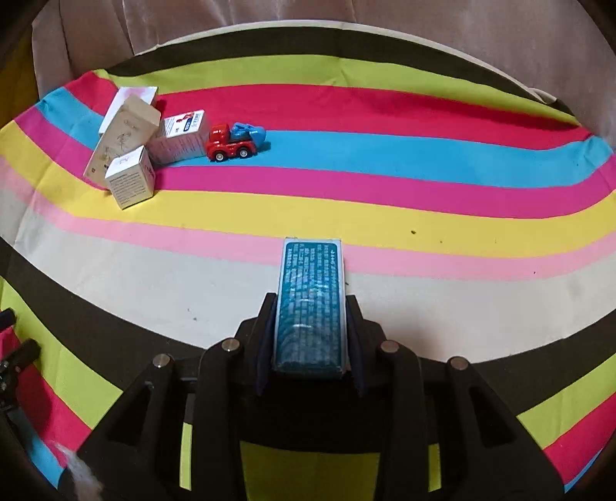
Depth-wise, how much farther is the toy truck at column 234, row 141 than the surface at column 346, row 332?
[A] 0.121 metres [B] 0.058 metres [C] 0.254 metres
-> [A] 0.121 metres
Tell me the distance from the camera to the striped cloth at column 422, row 216.
[A] 0.056 metres [B] 0.173 metres [C] 0.119 metres [D] 0.082 metres
-> [B] 0.173 metres
How far is the teal box at column 312, row 305 from me, looking through this camera?
[A] 0.169 metres [B] 0.102 metres [C] 0.061 metres
-> [B] 0.102 metres
If I'm looking through this camera, how far away is the surface at column 220, row 126?
[A] 0.095 metres [B] 0.044 metres [C] 0.208 metres [D] 0.020 metres
-> [C] 0.208 metres
